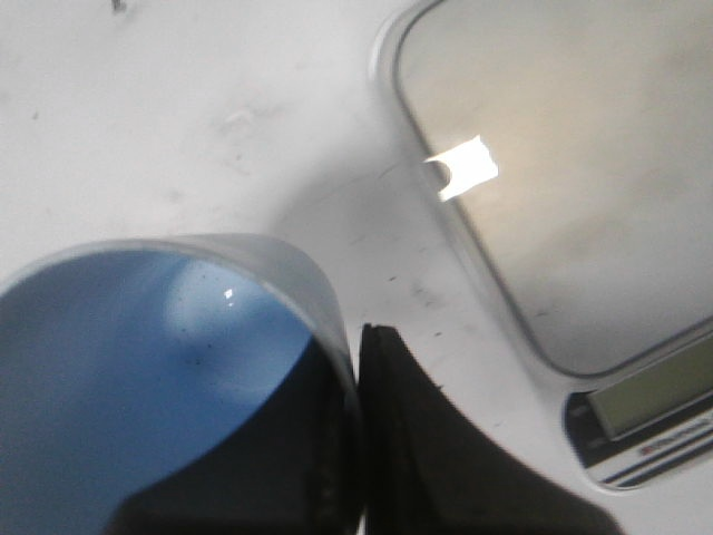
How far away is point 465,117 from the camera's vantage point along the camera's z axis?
0.184m

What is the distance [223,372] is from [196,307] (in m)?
0.025

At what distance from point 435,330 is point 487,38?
0.379ft

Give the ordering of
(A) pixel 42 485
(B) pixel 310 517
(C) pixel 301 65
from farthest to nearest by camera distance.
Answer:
1. (C) pixel 301 65
2. (A) pixel 42 485
3. (B) pixel 310 517

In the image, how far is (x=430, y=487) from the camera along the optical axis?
6.3 cm

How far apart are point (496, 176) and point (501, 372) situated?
0.089m

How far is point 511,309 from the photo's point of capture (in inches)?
7.47

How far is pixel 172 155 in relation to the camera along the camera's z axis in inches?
9.16

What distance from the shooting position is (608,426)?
21.0 centimetres

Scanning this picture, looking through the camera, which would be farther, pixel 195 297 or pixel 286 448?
pixel 195 297

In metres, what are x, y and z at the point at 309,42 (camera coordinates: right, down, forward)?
(-0.020, -0.081, 0.223)

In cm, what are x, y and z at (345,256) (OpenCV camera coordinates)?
(-0.5, 0.6, 23.0)

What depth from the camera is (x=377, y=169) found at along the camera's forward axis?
0.226m

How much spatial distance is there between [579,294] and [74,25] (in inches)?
8.94

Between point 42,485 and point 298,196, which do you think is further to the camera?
point 298,196

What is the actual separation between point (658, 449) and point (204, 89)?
229mm

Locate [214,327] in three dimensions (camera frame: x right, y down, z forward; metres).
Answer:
(-0.050, 0.030, 0.191)

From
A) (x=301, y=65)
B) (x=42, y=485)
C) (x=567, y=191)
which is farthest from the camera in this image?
(x=301, y=65)

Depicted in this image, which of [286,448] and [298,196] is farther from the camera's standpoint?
[298,196]

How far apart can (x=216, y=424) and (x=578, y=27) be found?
17.0 centimetres

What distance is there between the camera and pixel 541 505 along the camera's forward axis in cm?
6.0

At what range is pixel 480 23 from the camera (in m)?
0.179

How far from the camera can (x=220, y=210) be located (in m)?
0.233
